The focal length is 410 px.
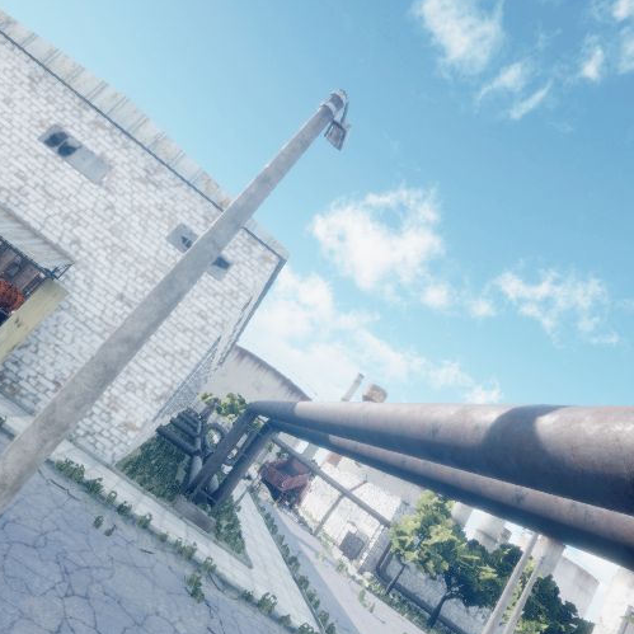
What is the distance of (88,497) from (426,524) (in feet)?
98.3

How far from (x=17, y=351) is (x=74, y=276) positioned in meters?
3.53

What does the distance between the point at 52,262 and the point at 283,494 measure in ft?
120

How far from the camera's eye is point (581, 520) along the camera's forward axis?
3.11 metres

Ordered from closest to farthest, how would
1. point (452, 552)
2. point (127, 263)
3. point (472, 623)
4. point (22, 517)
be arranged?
point (22, 517) < point (127, 263) < point (452, 552) < point (472, 623)

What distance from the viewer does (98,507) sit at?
10769 millimetres

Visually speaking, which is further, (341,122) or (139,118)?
(139,118)

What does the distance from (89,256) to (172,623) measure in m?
13.6

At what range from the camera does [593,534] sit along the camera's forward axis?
3.01 m

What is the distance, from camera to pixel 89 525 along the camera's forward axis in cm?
947

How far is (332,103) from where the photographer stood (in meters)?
6.44

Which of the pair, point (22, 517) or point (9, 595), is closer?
point (9, 595)

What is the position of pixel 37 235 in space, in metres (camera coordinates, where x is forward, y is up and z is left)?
(15.68, 3.16, 11.01)

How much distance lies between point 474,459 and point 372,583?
37494mm

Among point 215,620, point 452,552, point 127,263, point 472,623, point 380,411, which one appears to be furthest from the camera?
point 472,623

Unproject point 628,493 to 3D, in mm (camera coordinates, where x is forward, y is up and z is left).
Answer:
(2024, -874, -1525)

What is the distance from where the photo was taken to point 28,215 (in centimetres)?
1592

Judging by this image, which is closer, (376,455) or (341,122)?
(376,455)

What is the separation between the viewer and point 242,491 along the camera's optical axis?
109 feet

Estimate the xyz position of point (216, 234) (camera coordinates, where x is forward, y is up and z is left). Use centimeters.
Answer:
(550, 110, 137)

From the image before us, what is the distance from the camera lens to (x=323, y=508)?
2136 inches

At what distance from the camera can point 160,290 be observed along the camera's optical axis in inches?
202

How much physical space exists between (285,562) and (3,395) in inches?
592
